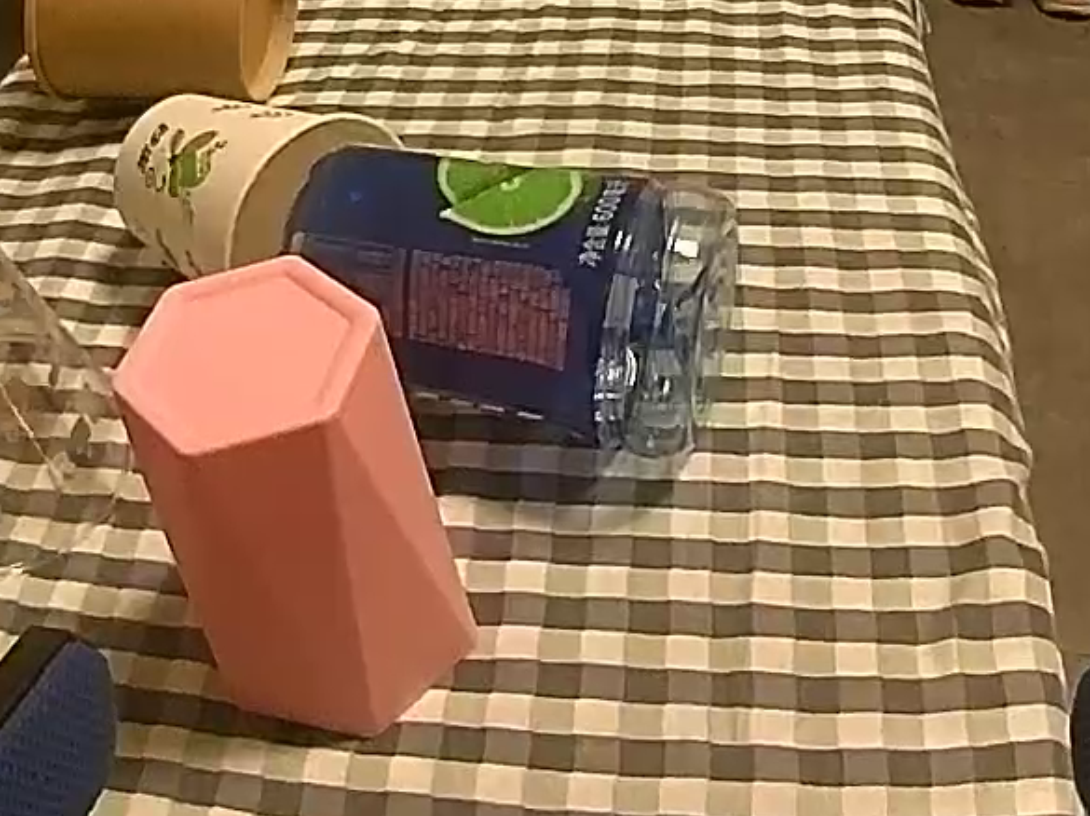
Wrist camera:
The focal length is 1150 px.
- If crop_x is updated from the blue bottle near column 574, row 300's center x to the pink cup near column 263, row 394's center x, does the crop move toward the right or left?
A) right B) left
- B
- The arm must reach the blue bottle near column 574, row 300, starting from the white printed cup near column 211, row 176; which direction across the image is that, left or right?
A) right B) left
- A
- In a re-render with exponential distance fog, which would show stronger contrast, the pink cup near column 263, row 394 or the white printed cup near column 211, row 176?
A) the white printed cup B) the pink cup
- B
- If the photo were mistakenly rotated 180 degrees and then flipped top-to-bottom, which side of centre would the white printed cup near column 211, row 176 be on, left or right?
A) right B) left
- A
- Trimming the image upward from its lower edge, which of the white printed cup near column 211, row 176 or the pink cup near column 263, row 394 is the first to be trimmed off?
A) the white printed cup B) the pink cup
- B
- Consider two claims. First: the white printed cup near column 211, row 176 is farther from the lens than the pink cup near column 263, row 394. Second: the pink cup near column 263, row 394 is farther from the lens than the white printed cup near column 211, row 176. Which one is correct, the second claim or the first claim?
A) the second claim B) the first claim
- B
